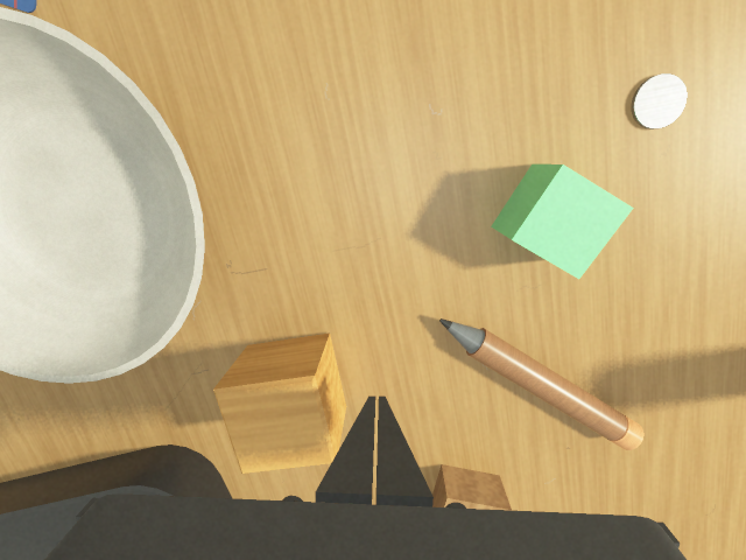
<question>Robot hand: nearer to the marker at (547, 385) or to the coin at (659, 100)?</question>
<answer>marker</answer>
<question>Robot hand: nearer to the cube at (561, 217) or to the cube at (283, 404)?</question>
<answer>cube at (283, 404)</answer>
<question>Robot hand: nearer to the surface at (669, 488) or to the bowl at (88, 212)?</question>
<answer>bowl at (88, 212)</answer>
<question>Robot hand: nearer to the surface at (316, 167) or to the surface at (111, 109)?</question>
<answer>surface at (316, 167)</answer>
